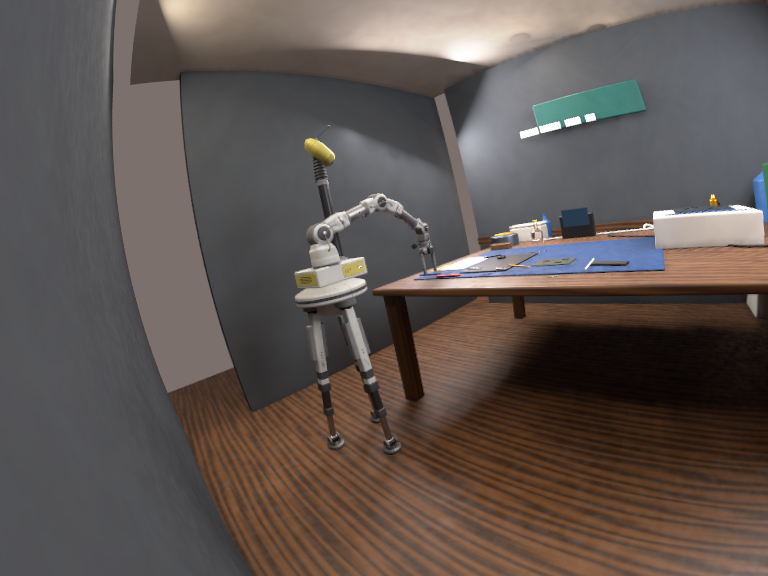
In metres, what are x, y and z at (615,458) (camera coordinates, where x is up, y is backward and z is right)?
(-0.703, -0.975, 0.955)

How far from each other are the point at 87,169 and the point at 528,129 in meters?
3.374

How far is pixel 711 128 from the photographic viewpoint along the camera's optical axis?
145.2 centimetres

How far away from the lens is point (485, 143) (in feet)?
10.389

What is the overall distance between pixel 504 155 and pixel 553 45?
1318 mm

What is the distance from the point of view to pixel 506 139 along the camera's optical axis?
2976 millimetres

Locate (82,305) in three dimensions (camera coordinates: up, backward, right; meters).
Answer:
(-0.026, -0.343, -0.456)

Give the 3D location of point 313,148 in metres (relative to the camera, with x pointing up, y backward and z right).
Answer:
(0.685, -1.475, -0.346)

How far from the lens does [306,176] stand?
2490 mm

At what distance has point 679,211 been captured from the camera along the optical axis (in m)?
1.142

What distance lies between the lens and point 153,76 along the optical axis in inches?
63.72

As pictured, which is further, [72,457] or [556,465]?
[556,465]

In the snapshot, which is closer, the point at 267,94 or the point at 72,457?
the point at 72,457

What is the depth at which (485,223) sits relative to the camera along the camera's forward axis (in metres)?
3.474

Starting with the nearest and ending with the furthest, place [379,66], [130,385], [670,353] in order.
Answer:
1. [130,385]
2. [670,353]
3. [379,66]

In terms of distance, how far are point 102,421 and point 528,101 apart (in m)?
3.595

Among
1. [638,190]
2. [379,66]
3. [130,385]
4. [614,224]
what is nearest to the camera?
[130,385]

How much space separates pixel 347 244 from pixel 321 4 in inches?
75.48

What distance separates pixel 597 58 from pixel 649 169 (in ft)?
3.673

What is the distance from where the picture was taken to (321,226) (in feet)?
4.580

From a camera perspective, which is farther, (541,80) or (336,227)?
(541,80)

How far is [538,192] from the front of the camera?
2.909 m

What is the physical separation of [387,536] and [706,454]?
1.330 m
